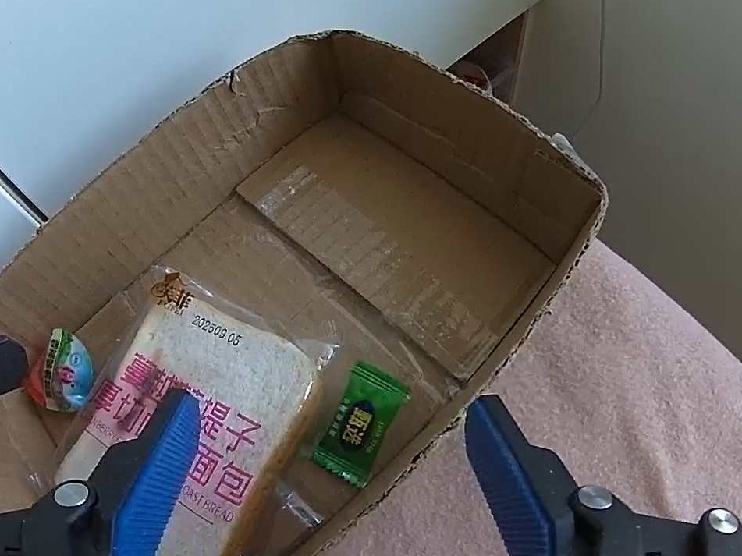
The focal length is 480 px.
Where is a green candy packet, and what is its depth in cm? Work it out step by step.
Pixel: (361, 424)
Edge pixels: (335, 412), (384, 435)
Size in the image = sqrt((384 - 335)^2 + (435 - 412)^2) = 54 px
Physical size: about 2.2 cm
Distance from the camera = focal length * physical size / size in the image = 480 * 2.2 / 54 = 19.6 cm
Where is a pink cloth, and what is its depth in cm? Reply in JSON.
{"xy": [638, 409], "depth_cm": 17.6}
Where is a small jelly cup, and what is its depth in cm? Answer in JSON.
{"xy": [62, 370], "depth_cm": 19.6}
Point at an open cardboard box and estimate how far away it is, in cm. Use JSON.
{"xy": [170, 159], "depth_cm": 21.5}
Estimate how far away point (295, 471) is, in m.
0.186
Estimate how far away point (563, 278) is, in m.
0.146
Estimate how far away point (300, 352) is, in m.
0.166
